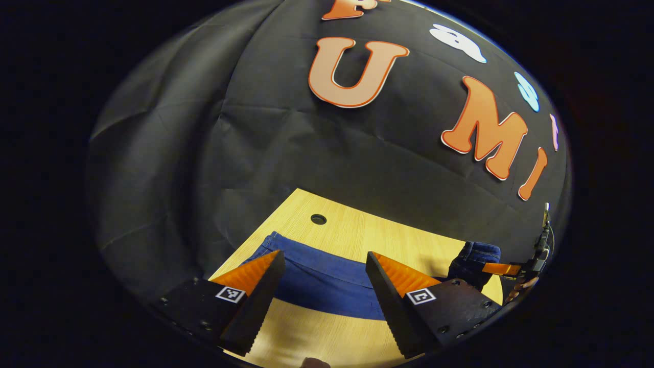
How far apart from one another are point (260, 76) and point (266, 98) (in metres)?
0.097

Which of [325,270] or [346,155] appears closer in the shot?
[325,270]

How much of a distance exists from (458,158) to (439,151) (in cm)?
8.5

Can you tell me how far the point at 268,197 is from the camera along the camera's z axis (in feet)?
2.189

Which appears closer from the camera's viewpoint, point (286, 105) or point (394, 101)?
point (394, 101)

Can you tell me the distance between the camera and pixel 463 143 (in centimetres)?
37.1

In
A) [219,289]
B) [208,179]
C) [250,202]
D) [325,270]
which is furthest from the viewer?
[250,202]

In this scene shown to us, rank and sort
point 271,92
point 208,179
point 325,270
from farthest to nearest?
point 208,179
point 271,92
point 325,270

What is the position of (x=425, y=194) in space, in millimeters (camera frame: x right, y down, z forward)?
(366, 25, 535)

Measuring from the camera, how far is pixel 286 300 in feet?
0.830

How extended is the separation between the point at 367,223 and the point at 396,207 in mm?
142

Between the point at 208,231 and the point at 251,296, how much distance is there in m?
0.787

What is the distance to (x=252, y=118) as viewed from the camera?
49.2 cm

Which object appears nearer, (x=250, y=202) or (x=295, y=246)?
(x=295, y=246)

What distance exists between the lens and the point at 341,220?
0.572 metres

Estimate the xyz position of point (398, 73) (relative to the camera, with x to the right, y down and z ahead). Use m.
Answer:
(0.195, -0.360, 0.311)

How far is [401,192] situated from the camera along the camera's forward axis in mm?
560

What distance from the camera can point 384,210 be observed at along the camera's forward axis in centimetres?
63.1

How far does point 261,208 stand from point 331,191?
322 millimetres

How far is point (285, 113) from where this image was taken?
470mm

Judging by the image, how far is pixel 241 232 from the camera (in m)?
0.690

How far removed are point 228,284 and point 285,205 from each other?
0.480 m

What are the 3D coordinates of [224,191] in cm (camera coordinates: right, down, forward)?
(-44.9, 1.4, 60.5)
